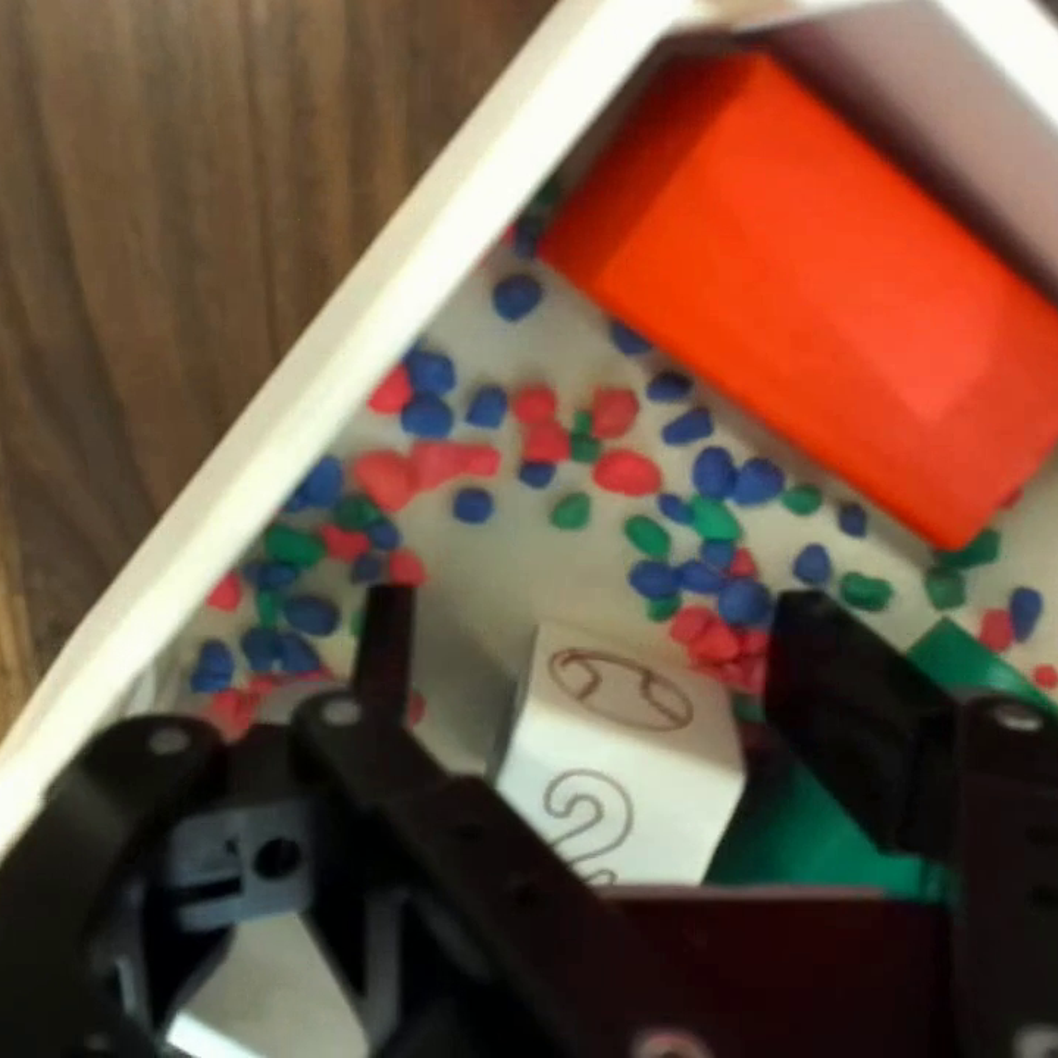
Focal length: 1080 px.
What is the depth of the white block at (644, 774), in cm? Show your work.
Actual span: about 3.5 cm
Opposite edges: (512, 729), (736, 806)
Span in the image = sqrt((736 - 512)^2 + (806 - 729)^2) = 237 px
Depth = focal length * actual span / span in the image = 1080 * 3.5 / 237 = 15.9 cm
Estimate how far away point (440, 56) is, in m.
0.14
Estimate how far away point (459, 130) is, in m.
0.15
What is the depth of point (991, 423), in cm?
14.0
